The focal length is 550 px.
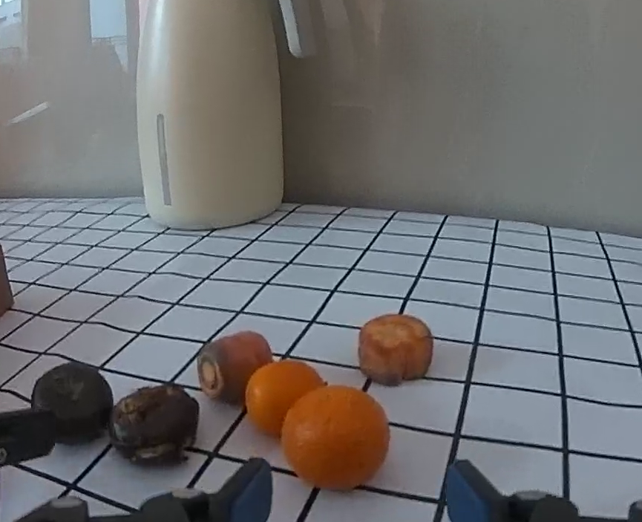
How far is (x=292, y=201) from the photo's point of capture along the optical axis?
1.854ft

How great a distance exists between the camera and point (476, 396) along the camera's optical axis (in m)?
0.246

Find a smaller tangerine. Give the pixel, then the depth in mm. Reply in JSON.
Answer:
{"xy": [280, 394], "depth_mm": 215}

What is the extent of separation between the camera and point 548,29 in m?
0.430

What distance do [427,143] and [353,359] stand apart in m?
0.285

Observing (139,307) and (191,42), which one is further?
(191,42)

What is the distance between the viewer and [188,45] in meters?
0.429

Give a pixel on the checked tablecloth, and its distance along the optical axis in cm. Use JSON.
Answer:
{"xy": [634, 356], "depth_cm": 26.8}

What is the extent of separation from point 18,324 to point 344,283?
0.224 m

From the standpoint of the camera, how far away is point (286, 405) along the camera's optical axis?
21.4cm

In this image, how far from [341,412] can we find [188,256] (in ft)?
0.888

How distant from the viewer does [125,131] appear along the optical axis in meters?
0.609

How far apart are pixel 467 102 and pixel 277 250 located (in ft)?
0.720

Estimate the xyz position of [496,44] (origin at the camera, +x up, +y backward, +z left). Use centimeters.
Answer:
(19.7, -45.0, -15.1)

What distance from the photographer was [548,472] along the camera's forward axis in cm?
19.3

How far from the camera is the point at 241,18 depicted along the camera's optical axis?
0.433 m

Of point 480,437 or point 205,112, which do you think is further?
point 205,112

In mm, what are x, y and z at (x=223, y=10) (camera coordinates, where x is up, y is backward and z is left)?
(210, -425, 83)
